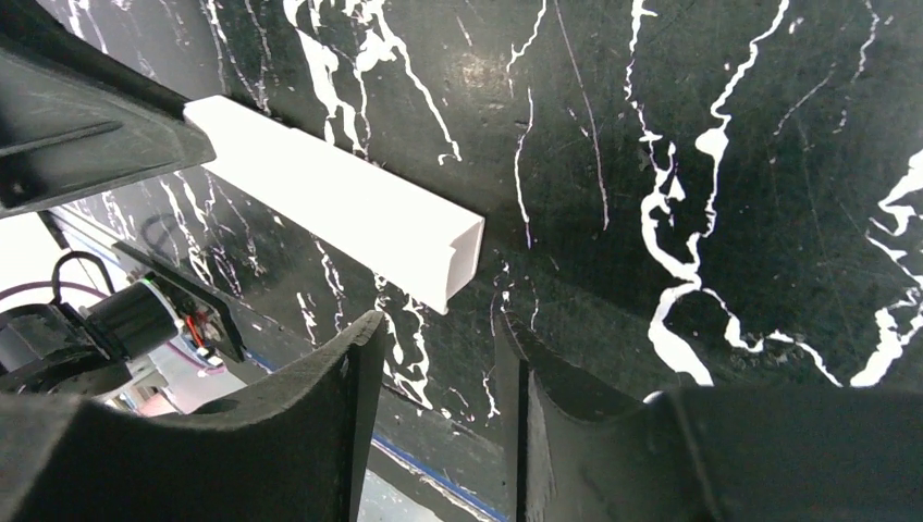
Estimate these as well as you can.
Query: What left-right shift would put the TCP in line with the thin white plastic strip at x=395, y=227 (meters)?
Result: 0.015 meters left
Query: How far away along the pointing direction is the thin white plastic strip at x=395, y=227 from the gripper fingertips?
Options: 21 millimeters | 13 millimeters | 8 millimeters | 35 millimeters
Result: 35 millimeters
